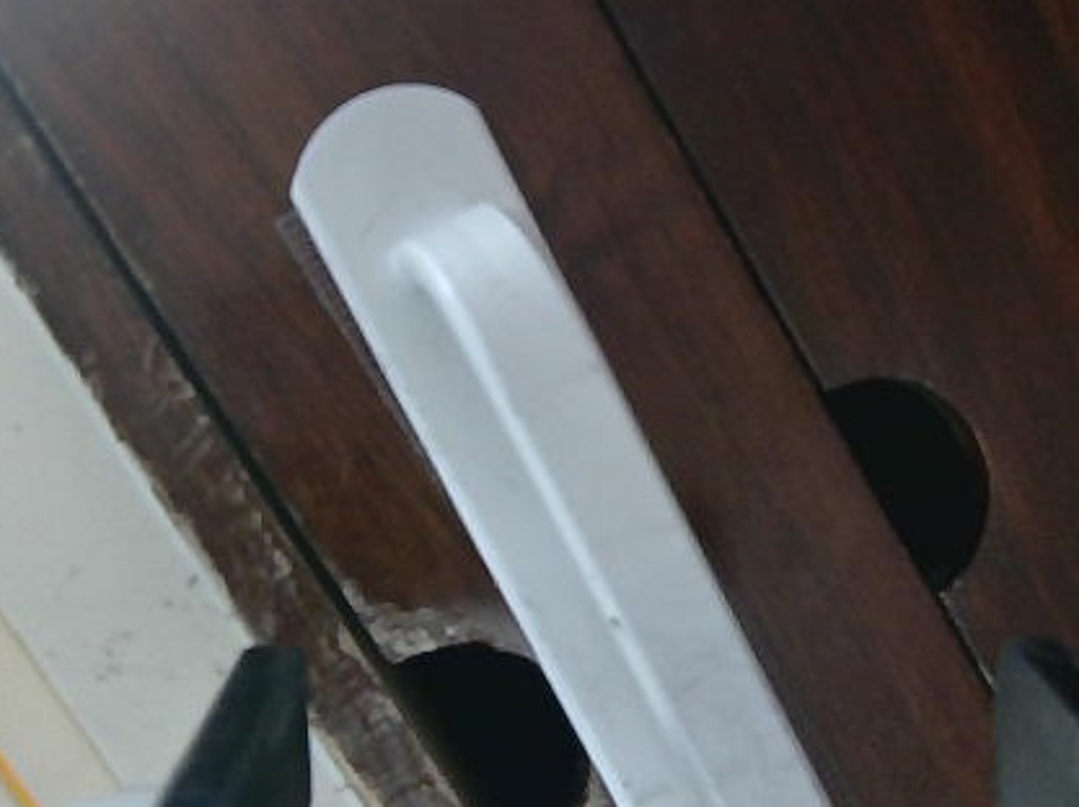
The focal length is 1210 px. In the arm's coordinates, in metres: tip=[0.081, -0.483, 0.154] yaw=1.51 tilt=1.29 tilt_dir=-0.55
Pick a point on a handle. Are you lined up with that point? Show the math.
Handle: pixel (542, 487)
Where the gripper would land if lowered straight down: (649, 645)
Offset right in the picture ≈ -0.021 m
Offset up in the picture ≈ 0.018 m
Picture right, in the arm's axes = (cos(yaw), sin(yaw)) = (cos(1.51), sin(1.51)) = (0.061, 0.998)
Picture up, in the arm's axes = (-sin(yaw), cos(yaw)) = (-0.998, 0.061)
Move = offset right × picture right + offset up × picture up = -0.021 × (0.061, 0.998) + 0.018 × (-0.998, 0.061) = (-0.019, -0.020) m
Goal = tip + move = (0.081, -0.483) + (-0.019, -0.020) = (0.062, -0.503) m
Length of the move = √((-0.019)² + (-0.020)²) = 0.028 m
Lined up (within 0.02 m)? 0.028 ≥ 0.02, so no
